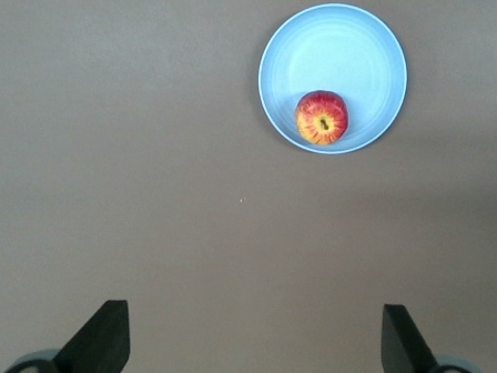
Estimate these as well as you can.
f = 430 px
Would you advise leaving a bigger empty area for the apple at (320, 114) than for the blue plate at (337, 48) on a desk?
A: yes
B: no
B: no

Which of the blue plate at (337, 48) or the apple would need the larger backdrop to be photographed in full?
A: the blue plate
B: the apple
A: the blue plate

Should a rope on the blue plate at (337, 48) be pulled rightwards to centre it in the frame?
A: yes
B: no
B: no

